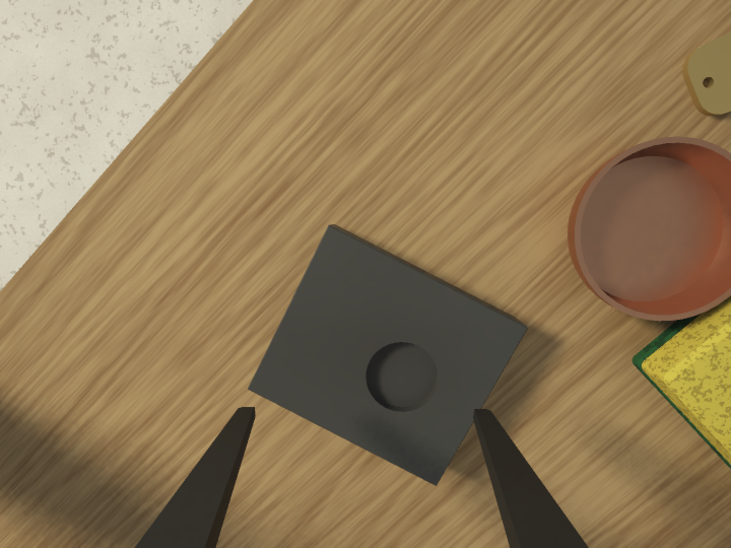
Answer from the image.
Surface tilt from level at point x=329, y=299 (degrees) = 0
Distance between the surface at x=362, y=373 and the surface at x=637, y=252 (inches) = 4.7
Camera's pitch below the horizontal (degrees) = 82
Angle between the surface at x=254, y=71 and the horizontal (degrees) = 0
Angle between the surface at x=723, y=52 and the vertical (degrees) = 90
